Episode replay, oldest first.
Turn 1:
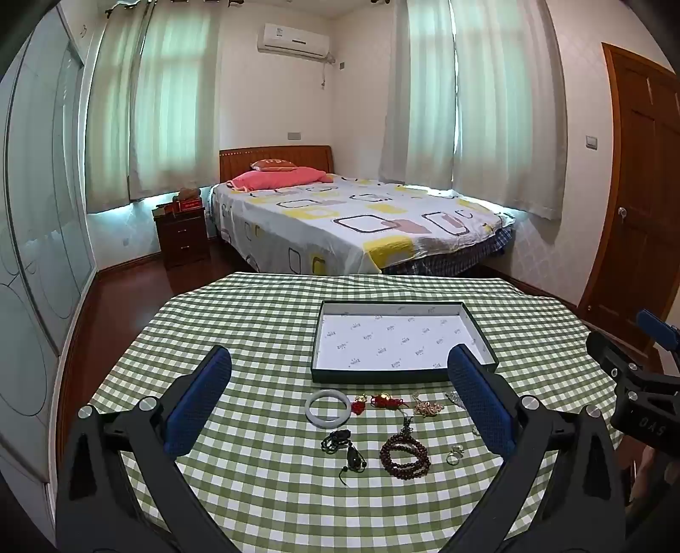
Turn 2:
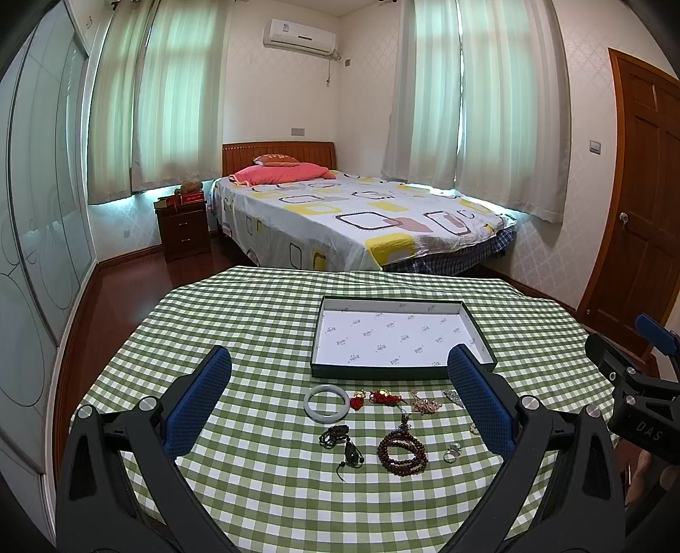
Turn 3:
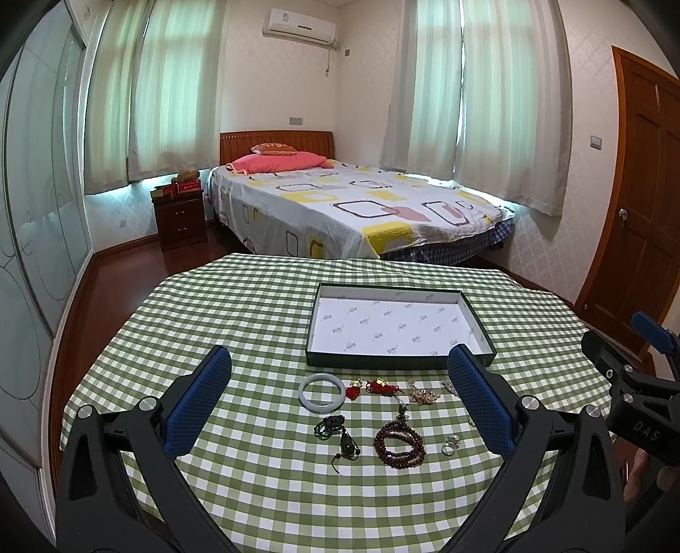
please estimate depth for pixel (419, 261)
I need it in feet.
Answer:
3.1 ft
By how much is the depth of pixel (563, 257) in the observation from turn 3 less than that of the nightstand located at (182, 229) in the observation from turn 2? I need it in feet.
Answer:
1.9 ft
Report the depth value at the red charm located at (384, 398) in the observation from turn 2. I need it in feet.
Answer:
1.2 ft
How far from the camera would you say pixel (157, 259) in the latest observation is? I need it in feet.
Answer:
5.7 ft
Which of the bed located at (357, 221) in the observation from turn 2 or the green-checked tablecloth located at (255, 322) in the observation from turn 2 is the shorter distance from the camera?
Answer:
the green-checked tablecloth
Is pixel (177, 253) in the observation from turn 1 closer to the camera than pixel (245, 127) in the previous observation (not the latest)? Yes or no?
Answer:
yes
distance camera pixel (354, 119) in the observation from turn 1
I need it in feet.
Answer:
8.3 ft
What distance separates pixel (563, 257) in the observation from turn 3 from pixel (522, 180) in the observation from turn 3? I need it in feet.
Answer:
2.0 ft
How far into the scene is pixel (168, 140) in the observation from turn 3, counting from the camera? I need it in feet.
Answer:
5.7 ft
